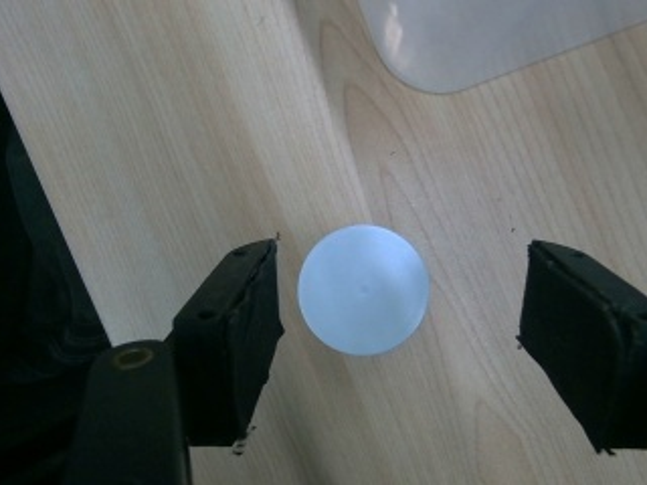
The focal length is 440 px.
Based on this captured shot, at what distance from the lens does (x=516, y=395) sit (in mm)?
184

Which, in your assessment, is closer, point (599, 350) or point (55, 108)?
point (599, 350)

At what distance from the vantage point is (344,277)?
13.2cm

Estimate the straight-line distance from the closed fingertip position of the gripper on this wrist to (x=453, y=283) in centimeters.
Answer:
8.3

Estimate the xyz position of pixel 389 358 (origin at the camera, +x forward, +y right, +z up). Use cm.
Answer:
(18.6, 2.8, -5.0)

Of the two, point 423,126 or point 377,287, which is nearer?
point 377,287

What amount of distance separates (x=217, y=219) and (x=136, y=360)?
12.4cm

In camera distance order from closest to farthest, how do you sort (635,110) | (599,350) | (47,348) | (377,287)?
(599,350)
(377,287)
(635,110)
(47,348)

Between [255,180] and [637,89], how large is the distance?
0.563 feet

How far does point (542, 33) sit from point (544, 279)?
14.5 cm

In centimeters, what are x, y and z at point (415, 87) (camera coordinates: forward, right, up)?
(18.4, 3.9, 6.6)

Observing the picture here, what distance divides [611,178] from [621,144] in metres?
0.02

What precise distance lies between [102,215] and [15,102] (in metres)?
0.06

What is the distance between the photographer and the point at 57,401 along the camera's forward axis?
12.33 inches

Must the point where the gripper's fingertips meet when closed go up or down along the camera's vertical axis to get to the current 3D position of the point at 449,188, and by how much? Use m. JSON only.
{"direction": "up", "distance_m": 0.029}

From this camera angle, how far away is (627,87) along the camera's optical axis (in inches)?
7.12

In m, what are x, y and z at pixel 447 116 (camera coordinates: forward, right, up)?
(0.184, 0.053, 0.054)

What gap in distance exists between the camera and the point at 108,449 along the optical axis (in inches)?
2.07

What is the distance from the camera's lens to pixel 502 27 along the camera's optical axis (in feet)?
0.60

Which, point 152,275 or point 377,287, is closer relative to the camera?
point 377,287

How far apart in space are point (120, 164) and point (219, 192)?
0.138 ft

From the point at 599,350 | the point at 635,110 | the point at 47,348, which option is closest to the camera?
the point at 599,350

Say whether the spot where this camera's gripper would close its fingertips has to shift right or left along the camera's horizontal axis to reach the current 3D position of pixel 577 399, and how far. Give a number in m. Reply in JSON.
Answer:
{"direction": "right", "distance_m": 0.027}

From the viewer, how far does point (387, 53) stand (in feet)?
0.61

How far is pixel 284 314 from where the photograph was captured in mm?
187

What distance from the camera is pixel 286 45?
0.19 m

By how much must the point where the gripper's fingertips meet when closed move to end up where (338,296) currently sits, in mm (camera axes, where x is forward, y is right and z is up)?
(21, -14, -10)
